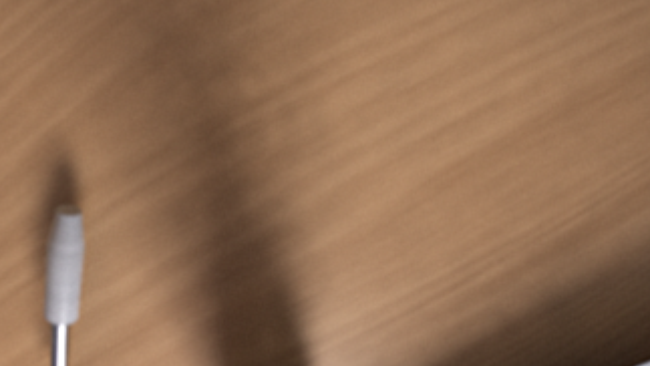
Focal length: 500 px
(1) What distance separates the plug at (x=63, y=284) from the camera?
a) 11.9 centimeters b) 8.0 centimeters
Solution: b
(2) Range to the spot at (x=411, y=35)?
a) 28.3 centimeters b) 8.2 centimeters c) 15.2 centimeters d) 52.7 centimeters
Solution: b
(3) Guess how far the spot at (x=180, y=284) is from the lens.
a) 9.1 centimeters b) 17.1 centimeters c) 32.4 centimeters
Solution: a
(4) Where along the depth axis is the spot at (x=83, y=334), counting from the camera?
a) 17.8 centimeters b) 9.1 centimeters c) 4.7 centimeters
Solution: b
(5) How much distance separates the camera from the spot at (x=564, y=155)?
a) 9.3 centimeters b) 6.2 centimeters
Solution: a
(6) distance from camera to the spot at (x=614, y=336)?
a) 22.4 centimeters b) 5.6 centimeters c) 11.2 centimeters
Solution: c
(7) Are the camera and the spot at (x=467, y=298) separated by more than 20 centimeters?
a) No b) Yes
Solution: a
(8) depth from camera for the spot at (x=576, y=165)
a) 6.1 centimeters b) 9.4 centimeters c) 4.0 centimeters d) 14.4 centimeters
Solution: b
